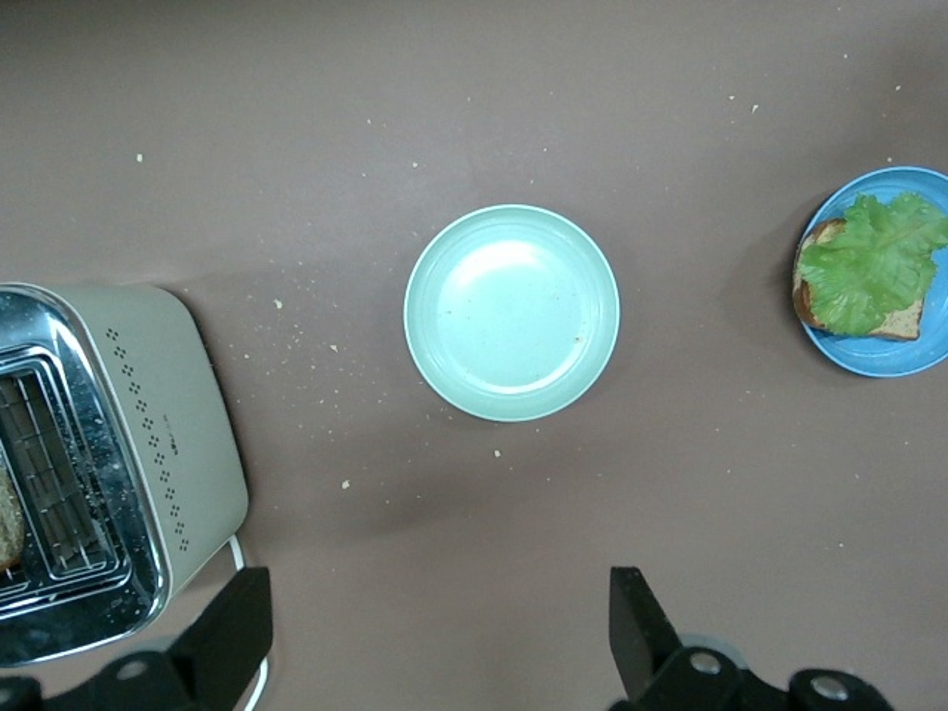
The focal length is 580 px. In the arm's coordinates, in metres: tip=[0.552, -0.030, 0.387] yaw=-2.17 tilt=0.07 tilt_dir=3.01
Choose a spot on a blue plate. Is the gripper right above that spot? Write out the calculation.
Blue plate: at (511, 299)
Where the gripper would land: (455, 367)
Gap right in the image ~ 0.056 m
Gap up in the image ~ 0.062 m
Image right, in the arm's axes = (cos(yaw), sin(yaw)) = (cos(-2.17), sin(-2.17)) = (-0.564, -0.826)
Image up, in the arm's axes = (-sin(yaw), cos(yaw)) = (0.826, -0.564)
Move = gap right * image right + gap up * image up = 0.056 * (-0.564, -0.826) + 0.062 * (0.826, -0.564) = (0.020, -0.081) m
Goal = tip + move = (0.552, -0.030) + (0.020, -0.081) = (0.572, -0.111) m
Length of the move = sqrt(0.020**2 + (-0.081)**2) = 0.083 m
Lined up (within 0.02 m)? 0.083 >= 0.02, so no
